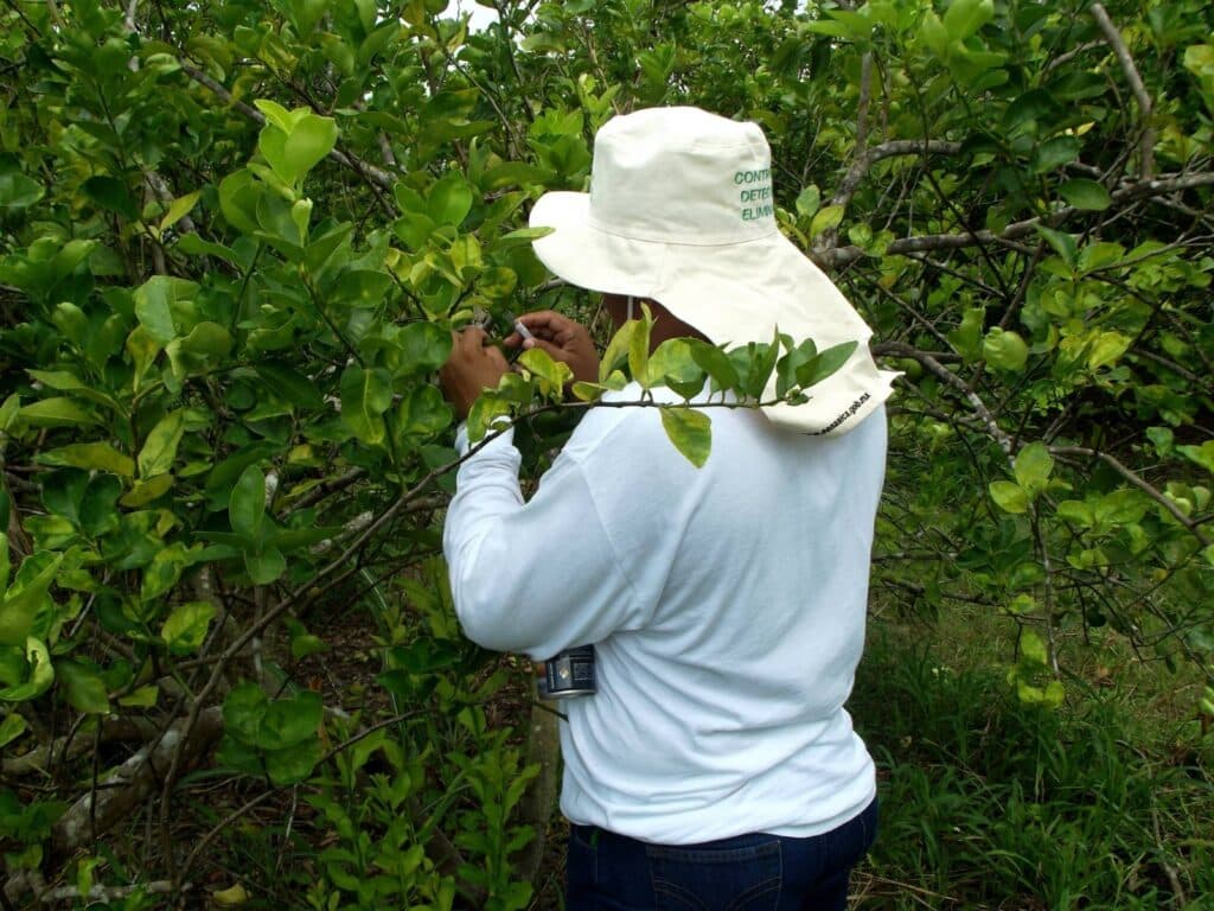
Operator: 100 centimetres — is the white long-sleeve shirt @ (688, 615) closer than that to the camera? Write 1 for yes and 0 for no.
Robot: 0
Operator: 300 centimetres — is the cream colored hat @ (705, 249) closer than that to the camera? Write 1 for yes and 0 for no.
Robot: 1
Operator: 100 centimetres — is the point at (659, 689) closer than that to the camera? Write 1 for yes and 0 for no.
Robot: 0
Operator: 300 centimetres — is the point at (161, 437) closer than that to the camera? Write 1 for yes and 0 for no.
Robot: 1
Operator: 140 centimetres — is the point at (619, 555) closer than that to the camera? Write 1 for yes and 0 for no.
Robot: 0
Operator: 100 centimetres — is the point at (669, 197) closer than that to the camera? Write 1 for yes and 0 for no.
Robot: 0
